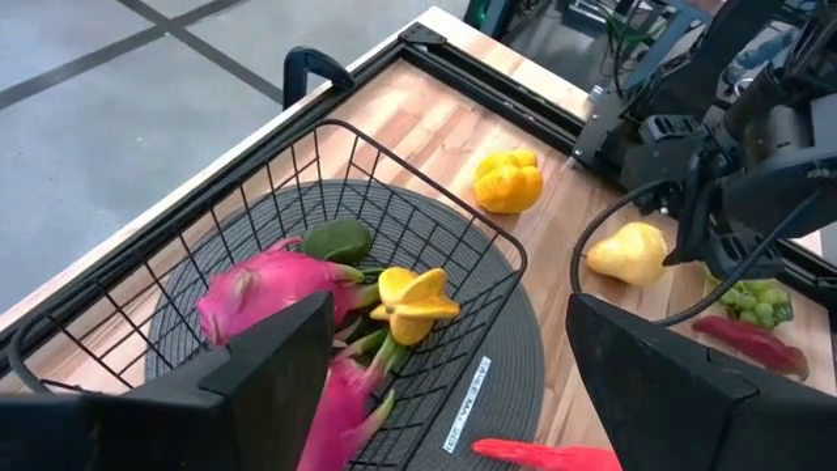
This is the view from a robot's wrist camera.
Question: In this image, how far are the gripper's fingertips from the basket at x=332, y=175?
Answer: ~16.8 in.

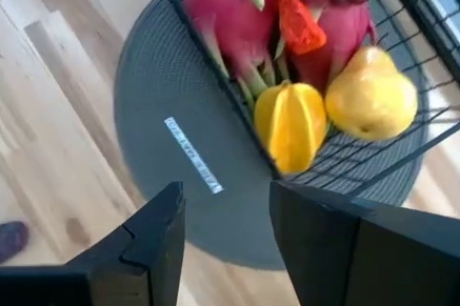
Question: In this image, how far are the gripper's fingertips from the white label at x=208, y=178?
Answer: ~10.7 in.

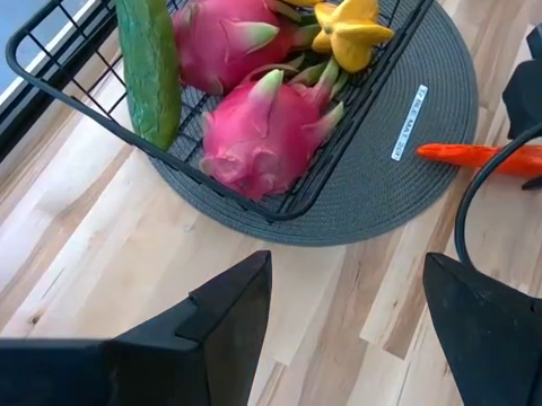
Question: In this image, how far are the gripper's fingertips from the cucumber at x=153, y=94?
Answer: ~9.7 in.

